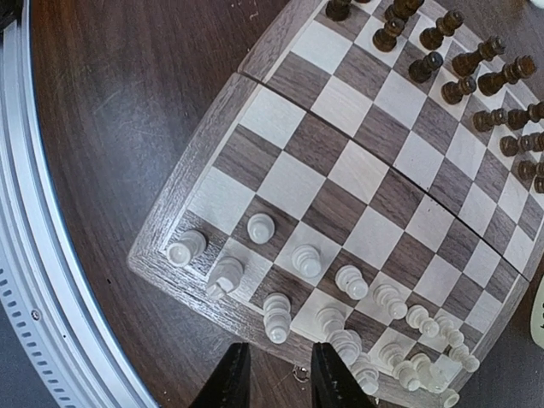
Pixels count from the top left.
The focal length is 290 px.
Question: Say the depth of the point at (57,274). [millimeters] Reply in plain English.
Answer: From where the picture was taken, the point at (57,274) is about 195 millimeters away.

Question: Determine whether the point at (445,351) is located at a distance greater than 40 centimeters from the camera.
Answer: No.

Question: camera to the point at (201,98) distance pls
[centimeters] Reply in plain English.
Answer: Relative to the camera, the point at (201,98) sits at a depth of 19.1 centimeters.

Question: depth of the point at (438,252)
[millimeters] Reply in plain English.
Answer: In this image, the depth of the point at (438,252) is roughly 172 millimeters.

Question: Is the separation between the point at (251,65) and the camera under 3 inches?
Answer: No.

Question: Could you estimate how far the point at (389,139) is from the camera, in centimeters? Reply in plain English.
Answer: The z-distance from the camera to the point at (389,139) is 16.8 centimeters.

